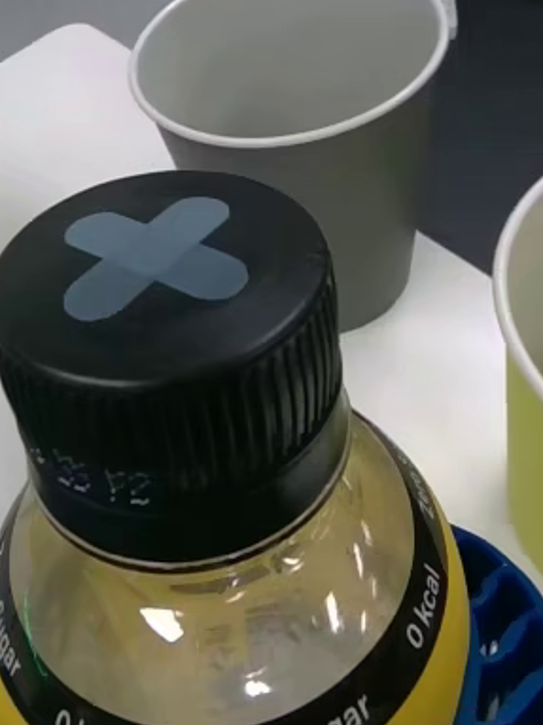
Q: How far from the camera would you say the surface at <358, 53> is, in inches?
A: The camera is 22.1 in from the surface at <358, 53>.
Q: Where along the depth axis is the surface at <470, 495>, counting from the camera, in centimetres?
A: Looks like 52.6 cm.
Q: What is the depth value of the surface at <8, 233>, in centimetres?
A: The surface at <8, 233> sits about 74.6 cm away.
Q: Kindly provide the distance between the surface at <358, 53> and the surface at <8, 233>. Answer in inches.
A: It's about 15.8 in.
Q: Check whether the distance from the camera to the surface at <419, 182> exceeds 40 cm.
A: yes
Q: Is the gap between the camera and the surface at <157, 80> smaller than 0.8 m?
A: yes
